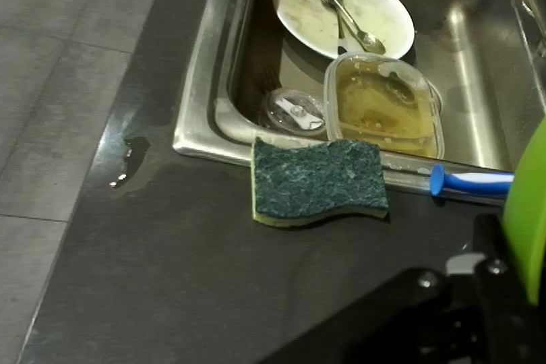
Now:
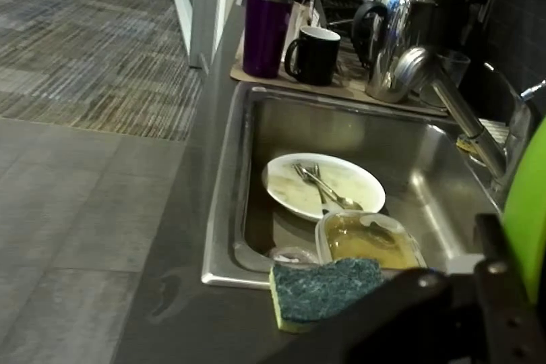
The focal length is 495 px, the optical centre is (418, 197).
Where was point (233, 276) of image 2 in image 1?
[209, 146]
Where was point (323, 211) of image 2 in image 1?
[339, 50]
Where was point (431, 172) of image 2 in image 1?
[474, 10]
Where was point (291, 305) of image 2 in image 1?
[268, 197]
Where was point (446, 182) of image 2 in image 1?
[489, 27]
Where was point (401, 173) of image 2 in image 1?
[439, 6]
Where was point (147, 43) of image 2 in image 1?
out of view
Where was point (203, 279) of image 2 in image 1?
[175, 145]
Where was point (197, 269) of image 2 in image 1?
[168, 132]
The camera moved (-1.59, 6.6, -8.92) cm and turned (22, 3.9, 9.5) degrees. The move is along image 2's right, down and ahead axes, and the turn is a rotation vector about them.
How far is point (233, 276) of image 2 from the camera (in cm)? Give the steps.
Same point in image 1: (209, 146)
Lens distortion: small
With the camera's turn undone = (209, 146) rotated by (-22, -3.9, -9.5) degrees = (167, 383)
Shift in y = 383 − 276 = 107 px
Pixels from centre = 383 − 197 = 186 px
Depth = (focal length × move down − pixels from centre × move ahead) ÷ shift = (495 × 6.6 − 186 × (-8.92)) ÷ 107 = (3267 − (-1659.12)) ÷ 107 = 4926.12 ÷ 107 = 46.0 cm
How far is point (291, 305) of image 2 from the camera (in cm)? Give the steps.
Same point in image 1: (268, 197)
Lens distortion: small
With the camera's turn undone = (268, 197) rotated by (-22, -3.9, -9.5) degrees = (234, 431)
Shift in y = 431 − 305 = 126 px
Pixels from centre = 431 − 197 = 234 px
Depth = (focal length × move down − pixels from centre × move ahead) ÷ shift = (495 × 6.6 − 234 × (-8.92)) ÷ 126 = (3267 − (-2087.28)) ÷ 126 = 5354.28 ÷ 126 = 42.5 cm
